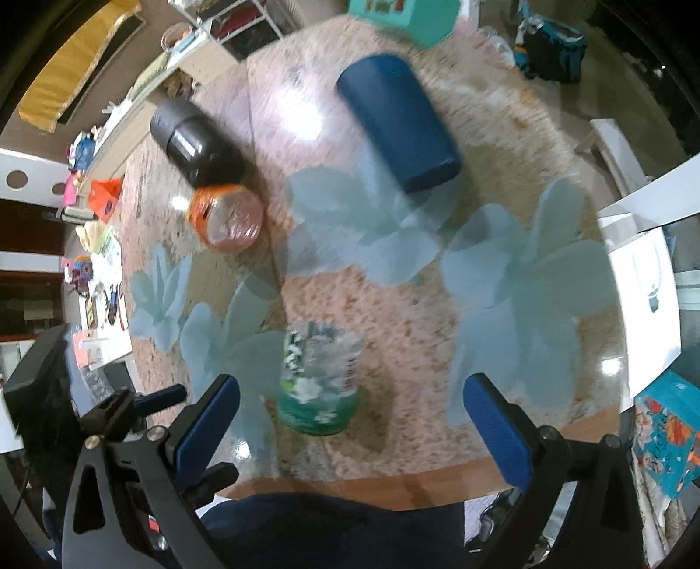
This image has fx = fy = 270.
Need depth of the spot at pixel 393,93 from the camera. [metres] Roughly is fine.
About 0.16 m from the camera.
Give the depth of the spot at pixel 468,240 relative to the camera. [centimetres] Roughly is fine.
Somewhere near 21 cm.
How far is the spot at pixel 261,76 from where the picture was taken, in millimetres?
265 mm.
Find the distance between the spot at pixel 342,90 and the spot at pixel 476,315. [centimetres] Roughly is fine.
approx 22 cm
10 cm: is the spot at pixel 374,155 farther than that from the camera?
Yes
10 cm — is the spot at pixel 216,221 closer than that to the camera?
No
